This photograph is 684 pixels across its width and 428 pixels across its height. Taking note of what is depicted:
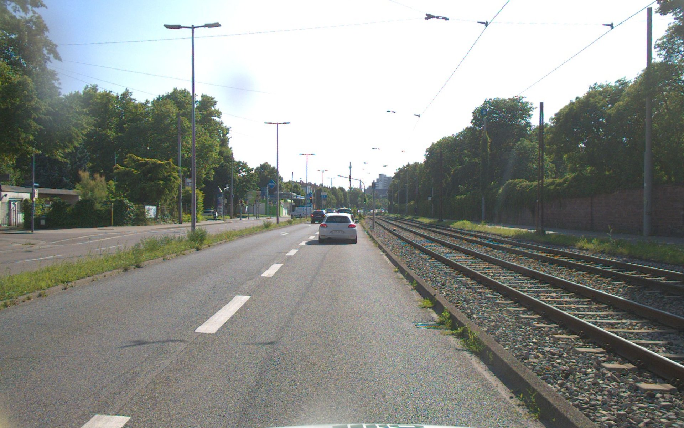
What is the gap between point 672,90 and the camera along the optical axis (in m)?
25.0

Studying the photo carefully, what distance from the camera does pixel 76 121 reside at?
32.4m

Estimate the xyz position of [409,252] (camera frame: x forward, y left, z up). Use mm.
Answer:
(20459, -2205, -1429)

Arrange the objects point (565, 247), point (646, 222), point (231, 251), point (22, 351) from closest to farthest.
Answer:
point (22, 351) < point (231, 251) < point (565, 247) < point (646, 222)

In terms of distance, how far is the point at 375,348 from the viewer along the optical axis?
21.3ft

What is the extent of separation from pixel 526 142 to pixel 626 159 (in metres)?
32.1

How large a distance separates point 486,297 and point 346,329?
130 inches

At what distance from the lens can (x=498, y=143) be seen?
67215 millimetres

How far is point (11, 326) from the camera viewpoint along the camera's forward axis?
7.44 m

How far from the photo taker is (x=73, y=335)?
692 cm

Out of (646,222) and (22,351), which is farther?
(646,222)

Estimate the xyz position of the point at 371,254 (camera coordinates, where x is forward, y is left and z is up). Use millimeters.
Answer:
(20044, -830, -1444)

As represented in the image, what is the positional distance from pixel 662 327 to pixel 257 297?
6235 millimetres

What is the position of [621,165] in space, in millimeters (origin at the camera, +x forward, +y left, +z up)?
(30468, -14500, 2260)

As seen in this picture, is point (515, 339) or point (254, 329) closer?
point (515, 339)

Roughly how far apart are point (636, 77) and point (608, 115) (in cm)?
258

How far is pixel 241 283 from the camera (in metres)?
11.7

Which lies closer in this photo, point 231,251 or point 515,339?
point 515,339

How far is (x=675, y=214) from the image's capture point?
2618 cm

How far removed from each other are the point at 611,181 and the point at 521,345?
2898 cm

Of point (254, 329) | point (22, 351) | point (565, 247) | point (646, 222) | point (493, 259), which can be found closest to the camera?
point (22, 351)

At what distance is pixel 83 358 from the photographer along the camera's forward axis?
5959 millimetres

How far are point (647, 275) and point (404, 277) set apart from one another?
18.8ft
